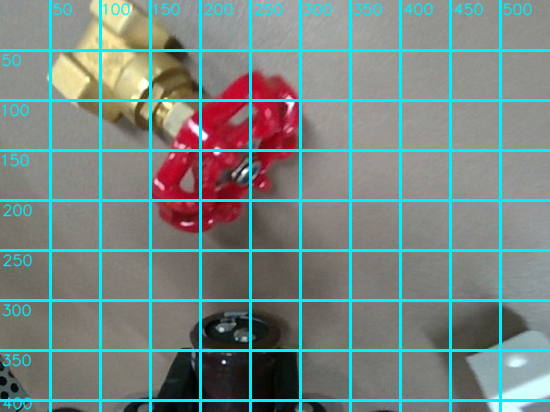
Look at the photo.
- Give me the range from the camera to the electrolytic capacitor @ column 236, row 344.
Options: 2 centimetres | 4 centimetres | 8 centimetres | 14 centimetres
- 14 centimetres
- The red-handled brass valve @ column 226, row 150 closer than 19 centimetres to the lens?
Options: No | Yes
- Yes
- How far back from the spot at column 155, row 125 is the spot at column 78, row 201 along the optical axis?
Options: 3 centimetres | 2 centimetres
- 3 centimetres
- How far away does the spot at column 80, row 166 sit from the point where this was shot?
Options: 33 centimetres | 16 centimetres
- 16 centimetres
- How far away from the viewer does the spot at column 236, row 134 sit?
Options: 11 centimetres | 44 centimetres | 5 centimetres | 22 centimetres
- 11 centimetres
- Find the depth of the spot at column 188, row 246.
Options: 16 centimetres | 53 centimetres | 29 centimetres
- 16 centimetres
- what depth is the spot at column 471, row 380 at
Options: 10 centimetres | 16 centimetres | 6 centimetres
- 16 centimetres
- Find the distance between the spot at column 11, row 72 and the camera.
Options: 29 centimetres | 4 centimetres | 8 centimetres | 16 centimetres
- 16 centimetres
